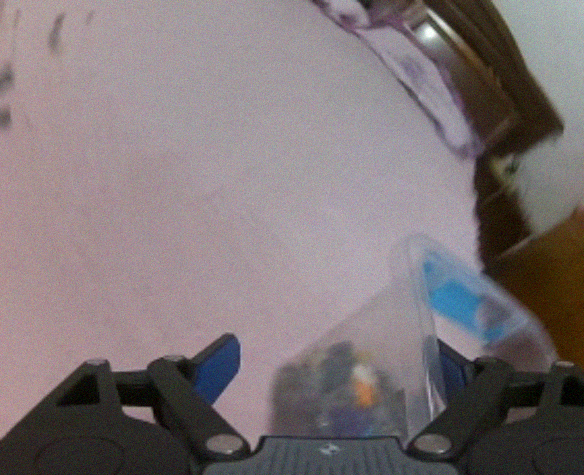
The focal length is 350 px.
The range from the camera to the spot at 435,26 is 142 cm.
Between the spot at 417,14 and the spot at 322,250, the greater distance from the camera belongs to the spot at 417,14.
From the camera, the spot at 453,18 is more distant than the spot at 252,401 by 123 cm.
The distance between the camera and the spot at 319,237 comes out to 32 cm.
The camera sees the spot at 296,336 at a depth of 24 cm.
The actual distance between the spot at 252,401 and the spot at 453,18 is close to 190 cm.
